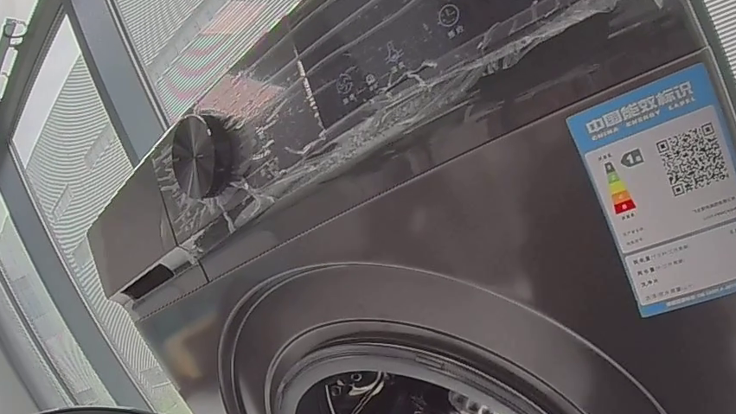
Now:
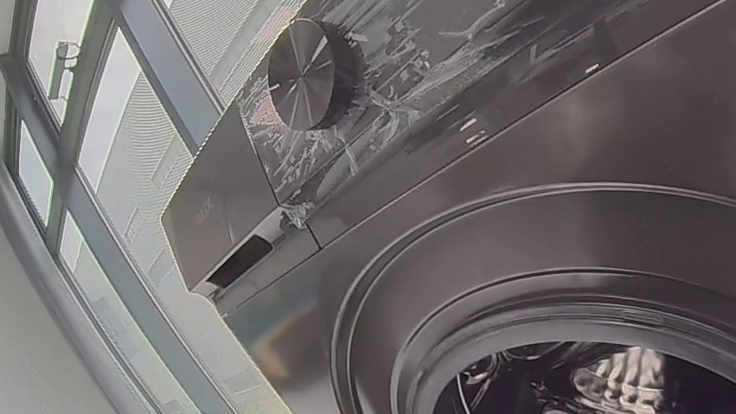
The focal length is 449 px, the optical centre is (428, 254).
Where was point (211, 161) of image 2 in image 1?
[132, 196]
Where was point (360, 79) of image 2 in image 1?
[235, 167]
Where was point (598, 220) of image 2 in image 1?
[402, 289]
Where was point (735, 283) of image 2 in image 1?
[496, 346]
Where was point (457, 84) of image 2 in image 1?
[298, 184]
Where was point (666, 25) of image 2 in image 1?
[436, 165]
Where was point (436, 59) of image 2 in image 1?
[282, 165]
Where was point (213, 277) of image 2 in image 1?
[126, 290]
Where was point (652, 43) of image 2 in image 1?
[426, 176]
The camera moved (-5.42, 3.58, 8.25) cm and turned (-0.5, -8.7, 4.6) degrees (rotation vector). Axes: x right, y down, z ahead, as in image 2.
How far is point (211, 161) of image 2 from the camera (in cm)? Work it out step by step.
Same point in image 1: (132, 196)
Lens distortion: too large to triangulate
Depth ≈ 32.3 cm
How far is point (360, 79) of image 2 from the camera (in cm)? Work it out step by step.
Same point in image 1: (235, 167)
Lens distortion: too large to triangulate
Depth ≈ 21.6 cm
